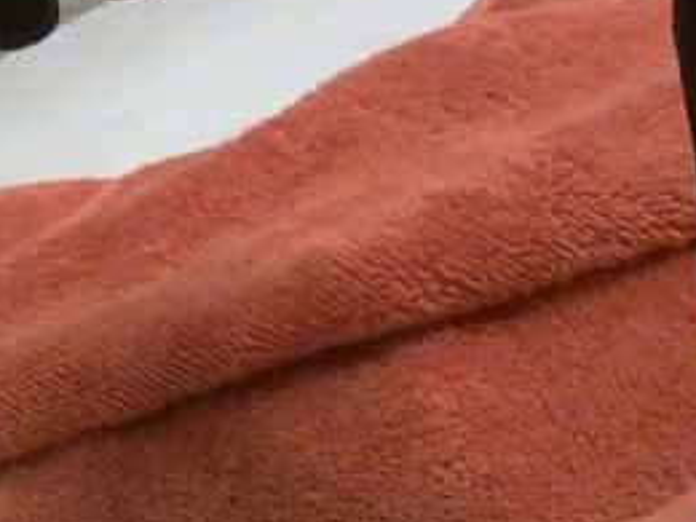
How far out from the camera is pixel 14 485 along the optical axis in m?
0.22

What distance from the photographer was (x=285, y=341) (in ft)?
0.68

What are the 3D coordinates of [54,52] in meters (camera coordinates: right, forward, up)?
(-0.182, 0.648, 0.130)

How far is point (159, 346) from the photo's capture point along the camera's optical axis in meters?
0.21

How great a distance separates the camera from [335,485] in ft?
0.63

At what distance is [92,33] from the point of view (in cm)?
66.1

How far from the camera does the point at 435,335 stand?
20.9 cm

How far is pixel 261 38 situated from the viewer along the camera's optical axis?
50.6cm

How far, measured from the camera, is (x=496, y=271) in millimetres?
203

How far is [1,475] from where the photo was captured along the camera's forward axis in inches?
8.90
